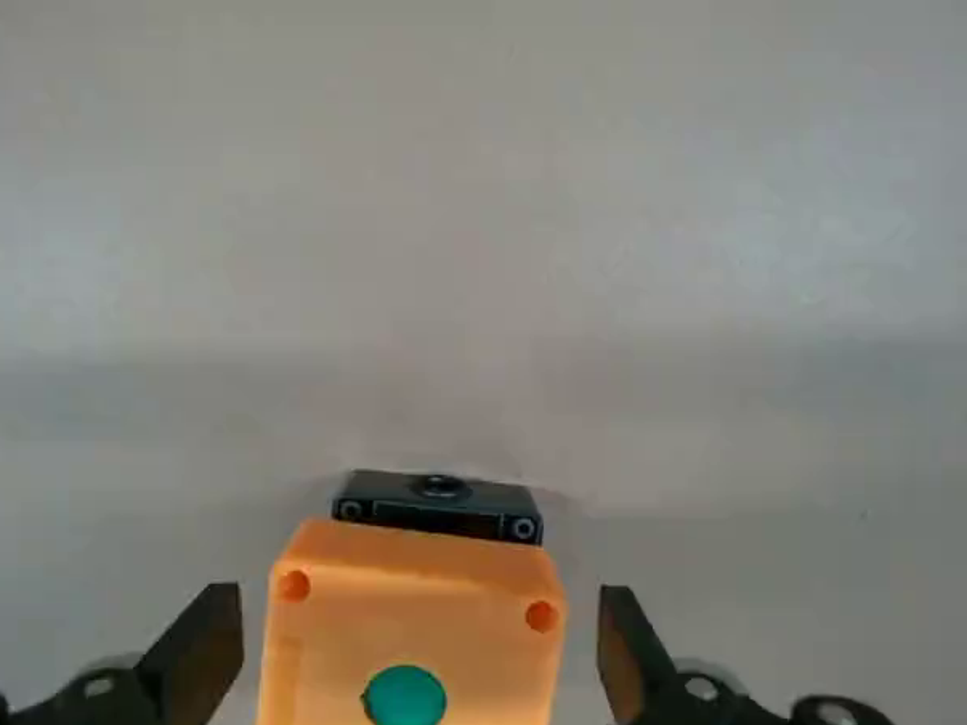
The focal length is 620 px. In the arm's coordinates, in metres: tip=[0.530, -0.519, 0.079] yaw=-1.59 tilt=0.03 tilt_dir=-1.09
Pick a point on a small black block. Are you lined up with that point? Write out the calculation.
Small black block: at (436, 506)
Spot straight below the gripper: (423, 595)
Error right in the picture: about 0.003 m
Error up in the picture: about 0.009 m
Picture right, in the arm's axes = (cos(yaw), sin(yaw)) = (cos(-1.59), sin(-1.59)) = (-0.019, -1.000)
Picture up, in the arm's axes = (-sin(yaw), cos(yaw)) = (1.000, -0.019)
Move = error right * picture right + error up * picture up = 0.003 * (-0.019, -1.000) + 0.009 * (1.000, -0.019) = (0.009, -0.003) m
New position = tip + move = (0.530, -0.519) + (0.009, -0.003) = (0.539, -0.522) m
Distance to move = sqrt(0.009^2 + (-0.003)^2) = 0.009 m
Lined up (within 0.02 m)? 0.009 < 0.02, so yes
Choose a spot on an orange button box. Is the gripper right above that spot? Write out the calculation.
Orange button box: at (414, 643)
Spot straight below the gripper: (423, 595)
Error right in the picture: about -0.002 m
Error up in the picture: about -0.011 m
Picture right, in the arm's axes = (cos(yaw), sin(yaw)) = (cos(-1.59), sin(-1.59)) = (-0.019, -1.000)
Picture up, in the arm's axes = (-sin(yaw), cos(yaw)) = (1.000, -0.019)
Move = error right * picture right + error up * picture up = -0.002 * (-0.019, -1.000) + (-0.011) * (1.000, -0.019) = (-0.011, 0.002) m
New position = tip + move = (0.530, -0.519) + (-0.011, 0.002) = (0.519, -0.517) m
Distance to move = sqrt((-0.011)^2 + 0.002^2) = 0.011 m
Lined up (within 0.02 m)? 0.011 < 0.02, so yes
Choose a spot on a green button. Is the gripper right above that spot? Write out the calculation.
Green button: at (408, 703)
Spot straight below the gripper: (423, 595)
Error right in the picture: about -0.003 m
Error up in the picture: about -0.027 m
Picture right, in the arm's axes = (cos(yaw), sin(yaw)) = (cos(-1.59), sin(-1.59)) = (-0.019, -1.000)
Picture up, in the arm's axes = (-sin(yaw), cos(yaw)) = (1.000, -0.019)
Move = error right * picture right + error up * picture up = -0.003 * (-0.019, -1.000) + (-0.027) * (1.000, -0.019) = (-0.027, 0.004) m
New position = tip + move = (0.530, -0.519) + (-0.027, 0.004) = (0.503, -0.515) m
Distance to move = sqrt((-0.027)^2 + 0.004^2) = 0.027 m
Lined up (within 0.02 m)? 0.027 >= 0.02, so no
